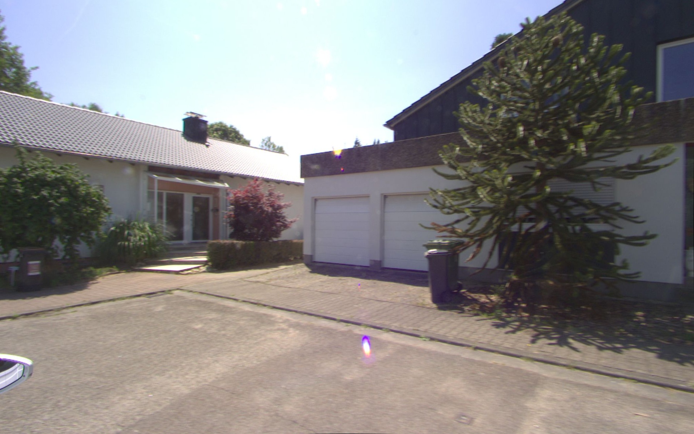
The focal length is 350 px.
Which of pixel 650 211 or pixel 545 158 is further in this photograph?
pixel 650 211

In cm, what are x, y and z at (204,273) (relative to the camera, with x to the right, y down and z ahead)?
(-442, 148, 1098)

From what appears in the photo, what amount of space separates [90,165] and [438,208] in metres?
11.9

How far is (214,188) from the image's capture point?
1607cm

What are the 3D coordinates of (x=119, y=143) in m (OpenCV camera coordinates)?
(-8.85, -3.00, 13.81)

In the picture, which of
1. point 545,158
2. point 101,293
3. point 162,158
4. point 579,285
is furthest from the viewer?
point 162,158

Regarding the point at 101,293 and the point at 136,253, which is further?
the point at 136,253

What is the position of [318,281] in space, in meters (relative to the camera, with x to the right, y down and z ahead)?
(-0.73, 1.43, 9.07)

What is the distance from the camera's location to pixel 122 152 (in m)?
12.9

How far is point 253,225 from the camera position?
46.0ft

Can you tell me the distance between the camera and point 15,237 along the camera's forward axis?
796 centimetres

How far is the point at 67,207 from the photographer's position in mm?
8365

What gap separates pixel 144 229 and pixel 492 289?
10794mm

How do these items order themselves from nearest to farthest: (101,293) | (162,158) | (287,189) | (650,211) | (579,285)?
(579,285) < (650,211) < (101,293) < (162,158) < (287,189)

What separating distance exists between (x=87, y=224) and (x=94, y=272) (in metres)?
1.46

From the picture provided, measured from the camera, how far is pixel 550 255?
623 cm

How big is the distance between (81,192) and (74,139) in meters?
4.84

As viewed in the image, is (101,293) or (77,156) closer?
(101,293)

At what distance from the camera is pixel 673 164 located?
6623 mm

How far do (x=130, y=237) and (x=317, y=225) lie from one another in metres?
6.10

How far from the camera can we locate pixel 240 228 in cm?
1429

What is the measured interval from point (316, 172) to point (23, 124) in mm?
9800

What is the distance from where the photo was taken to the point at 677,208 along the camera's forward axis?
6561 millimetres
